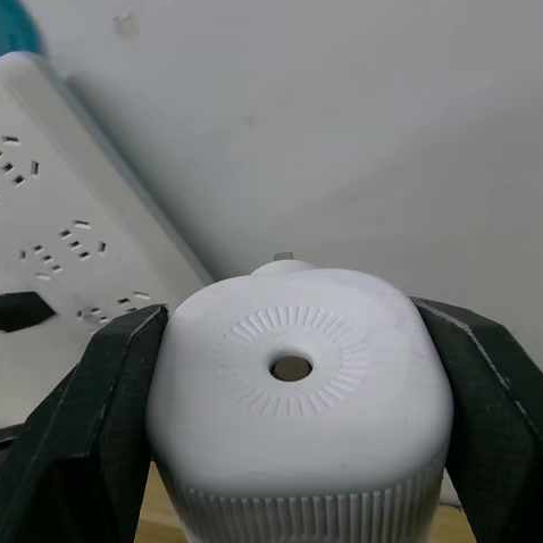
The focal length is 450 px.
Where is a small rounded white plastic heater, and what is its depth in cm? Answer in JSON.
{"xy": [300, 403], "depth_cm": 7.4}
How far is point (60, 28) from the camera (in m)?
0.181
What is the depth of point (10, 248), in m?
0.215
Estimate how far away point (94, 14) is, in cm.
17.3
